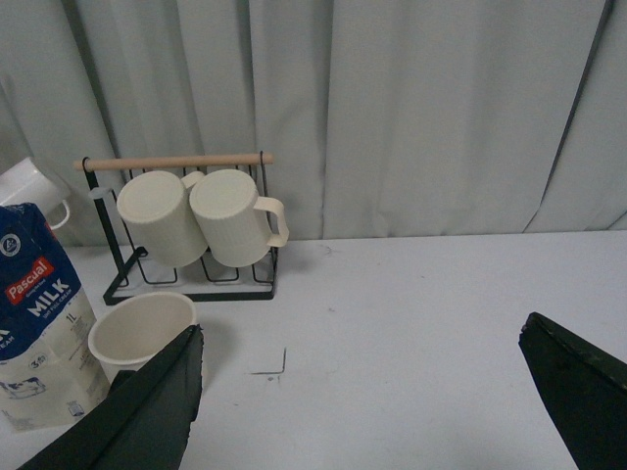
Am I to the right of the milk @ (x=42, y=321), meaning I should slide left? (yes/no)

yes

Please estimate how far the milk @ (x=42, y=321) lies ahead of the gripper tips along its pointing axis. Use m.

0.155 m

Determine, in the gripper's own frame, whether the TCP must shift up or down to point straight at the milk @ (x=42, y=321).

down

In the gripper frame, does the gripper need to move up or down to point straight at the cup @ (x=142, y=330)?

down

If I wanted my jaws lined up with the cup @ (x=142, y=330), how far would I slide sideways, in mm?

left by 186 mm

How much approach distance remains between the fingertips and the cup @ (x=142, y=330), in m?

0.225 m

